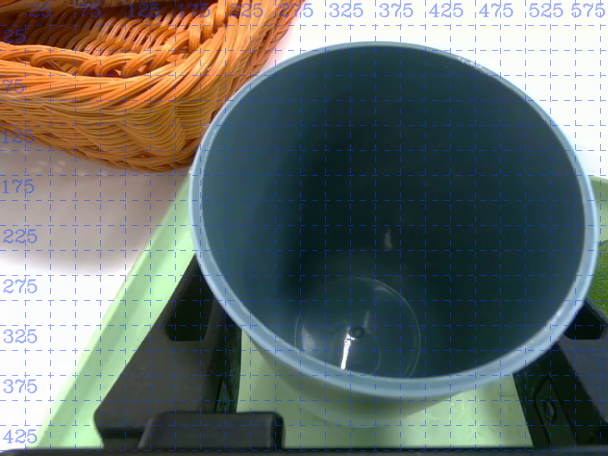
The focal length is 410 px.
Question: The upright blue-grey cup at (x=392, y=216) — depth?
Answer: around 0.139 m

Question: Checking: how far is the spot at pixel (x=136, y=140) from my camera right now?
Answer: around 0.171 m

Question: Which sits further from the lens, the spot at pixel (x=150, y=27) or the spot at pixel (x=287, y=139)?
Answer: the spot at pixel (x=150, y=27)

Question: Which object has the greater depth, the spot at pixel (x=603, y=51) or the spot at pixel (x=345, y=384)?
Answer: the spot at pixel (x=603, y=51)

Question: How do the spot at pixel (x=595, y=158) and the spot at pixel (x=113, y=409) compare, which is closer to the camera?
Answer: the spot at pixel (x=113, y=409)

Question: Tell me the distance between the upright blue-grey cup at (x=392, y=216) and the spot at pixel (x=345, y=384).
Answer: around 0.090 m

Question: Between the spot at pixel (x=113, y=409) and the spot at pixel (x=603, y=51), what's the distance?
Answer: around 0.330 m

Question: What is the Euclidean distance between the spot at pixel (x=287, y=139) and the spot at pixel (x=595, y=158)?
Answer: around 0.196 m

